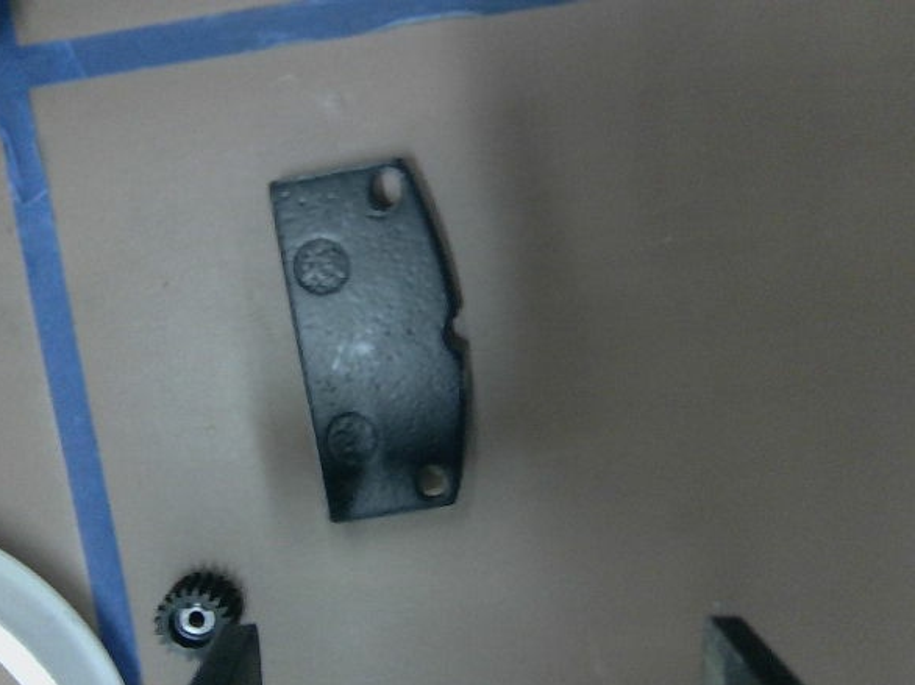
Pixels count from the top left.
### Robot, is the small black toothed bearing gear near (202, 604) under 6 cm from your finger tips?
no

